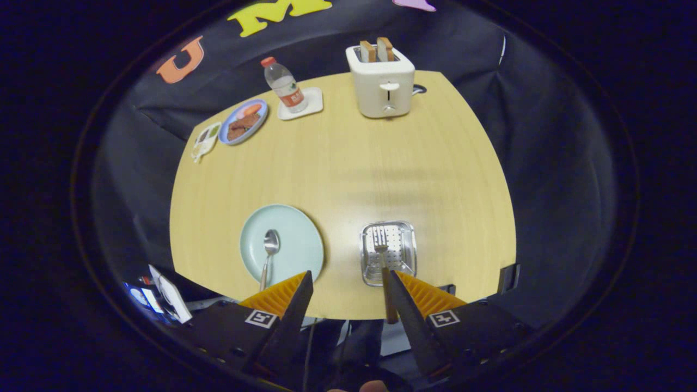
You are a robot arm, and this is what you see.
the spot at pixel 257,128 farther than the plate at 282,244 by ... 9.5cm
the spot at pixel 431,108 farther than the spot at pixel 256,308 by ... 31.4cm
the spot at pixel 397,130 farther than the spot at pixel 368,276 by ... 8.0cm
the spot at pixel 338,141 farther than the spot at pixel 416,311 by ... 31.0cm
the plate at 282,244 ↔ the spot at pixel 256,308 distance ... 27.6cm
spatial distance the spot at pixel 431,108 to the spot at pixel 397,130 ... 15.1cm
